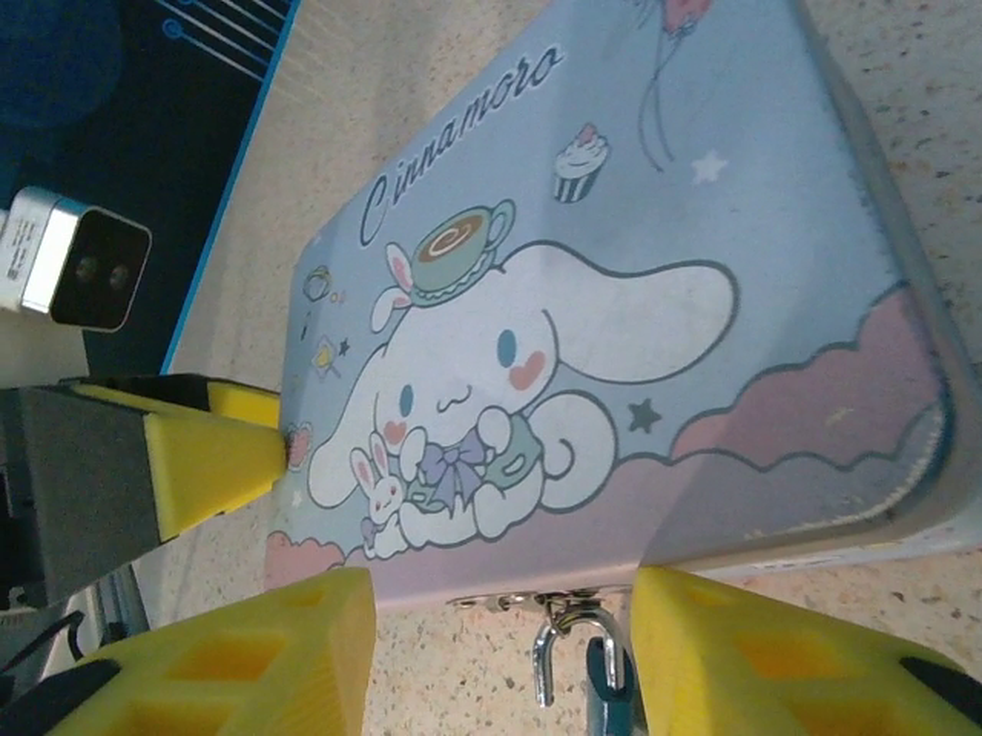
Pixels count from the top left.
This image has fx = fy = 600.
(1) If the end effector wanted to touch the small dark teal padlock at <608, 706>, how should it shift along each of its own axes?
(A) left 1.0 inches, down 2.4 inches, forward 0.9 inches (B) right 1.0 inches, down 2.4 inches, forward 0.9 inches (C) right 1.0 inches, up 2.4 inches, forward 0.9 inches (D) left 1.0 inches, up 2.4 inches, forward 0.9 inches
Solution: (B) right 1.0 inches, down 2.4 inches, forward 0.9 inches
(2) If the end effector wanted to touch the metal hasp, how should it shift along each of its own axes?
(A) left 0.8 inches, down 1.5 inches, forward 1.2 inches (B) right 0.8 inches, up 1.5 inches, forward 1.2 inches (C) left 0.8 inches, up 1.5 inches, forward 1.2 inches (D) right 0.8 inches, down 1.5 inches, forward 1.2 inches
Solution: (D) right 0.8 inches, down 1.5 inches, forward 1.2 inches
